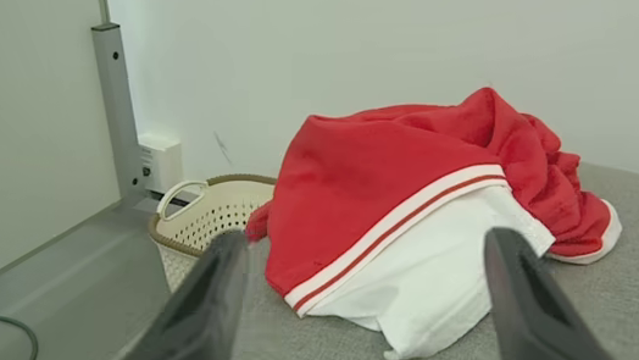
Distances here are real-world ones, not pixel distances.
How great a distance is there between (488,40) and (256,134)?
1.293ft

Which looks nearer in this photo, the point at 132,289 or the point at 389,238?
the point at 389,238

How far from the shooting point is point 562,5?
650 mm

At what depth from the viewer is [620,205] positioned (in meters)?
0.437

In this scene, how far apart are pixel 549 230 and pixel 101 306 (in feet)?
2.492

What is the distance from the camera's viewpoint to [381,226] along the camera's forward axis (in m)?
0.361

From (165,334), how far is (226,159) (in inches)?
36.24

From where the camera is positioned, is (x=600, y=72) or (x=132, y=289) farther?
(x=132, y=289)

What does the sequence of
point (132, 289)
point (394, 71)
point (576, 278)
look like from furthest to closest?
point (132, 289) → point (394, 71) → point (576, 278)

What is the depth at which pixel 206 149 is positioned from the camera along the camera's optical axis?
3.320ft

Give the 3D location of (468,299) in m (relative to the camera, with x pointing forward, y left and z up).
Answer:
(0.311, -0.079, -0.063)

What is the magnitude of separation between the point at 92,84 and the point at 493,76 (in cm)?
59.7

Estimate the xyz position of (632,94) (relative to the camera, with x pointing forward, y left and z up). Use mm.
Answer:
(640, -345, 95)

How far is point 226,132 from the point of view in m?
0.975

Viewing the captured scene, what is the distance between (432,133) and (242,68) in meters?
0.589

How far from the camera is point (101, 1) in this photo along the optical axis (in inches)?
36.23

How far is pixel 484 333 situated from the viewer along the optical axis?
315mm

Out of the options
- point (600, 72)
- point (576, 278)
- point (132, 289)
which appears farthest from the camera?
point (132, 289)

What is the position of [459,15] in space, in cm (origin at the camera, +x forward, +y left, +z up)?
(71.6, -16.8, 20.1)

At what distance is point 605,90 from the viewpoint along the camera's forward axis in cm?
65.4

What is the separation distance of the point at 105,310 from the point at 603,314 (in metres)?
0.774

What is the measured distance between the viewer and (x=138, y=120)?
1055mm
